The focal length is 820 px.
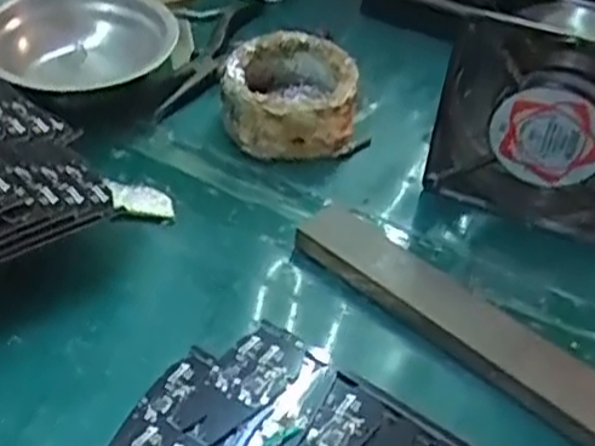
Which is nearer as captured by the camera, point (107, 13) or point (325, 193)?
point (325, 193)

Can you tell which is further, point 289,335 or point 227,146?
point 227,146

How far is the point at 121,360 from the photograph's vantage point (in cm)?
38.8

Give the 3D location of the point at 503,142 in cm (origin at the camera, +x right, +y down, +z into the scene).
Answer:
(11.1, -4.3, 44.8)

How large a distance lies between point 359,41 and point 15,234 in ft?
1.107

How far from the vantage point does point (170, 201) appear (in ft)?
1.491

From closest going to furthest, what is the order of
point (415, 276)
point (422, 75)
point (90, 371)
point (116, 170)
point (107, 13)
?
point (90, 371) → point (415, 276) → point (116, 170) → point (107, 13) → point (422, 75)

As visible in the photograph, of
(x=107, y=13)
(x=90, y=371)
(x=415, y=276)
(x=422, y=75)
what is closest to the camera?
(x=90, y=371)

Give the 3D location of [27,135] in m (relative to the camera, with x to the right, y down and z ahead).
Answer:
(-0.144, -0.047, 0.432)

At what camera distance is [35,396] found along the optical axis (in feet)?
1.218

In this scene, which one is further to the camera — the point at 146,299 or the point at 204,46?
the point at 204,46

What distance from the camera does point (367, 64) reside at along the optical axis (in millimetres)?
620

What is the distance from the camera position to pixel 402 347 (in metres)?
0.407

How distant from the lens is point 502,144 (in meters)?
0.451

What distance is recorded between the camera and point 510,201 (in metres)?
0.474

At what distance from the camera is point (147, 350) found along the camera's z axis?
0.391 meters

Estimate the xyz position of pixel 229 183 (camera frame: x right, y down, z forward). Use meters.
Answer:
(-0.040, -0.023, 0.480)

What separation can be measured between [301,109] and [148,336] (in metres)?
0.163

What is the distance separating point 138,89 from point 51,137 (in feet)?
0.289

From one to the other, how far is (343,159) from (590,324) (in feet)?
0.562

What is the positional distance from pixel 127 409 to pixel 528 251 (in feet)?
0.797

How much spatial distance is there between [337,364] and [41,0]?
310 millimetres

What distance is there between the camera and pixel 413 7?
0.639 metres
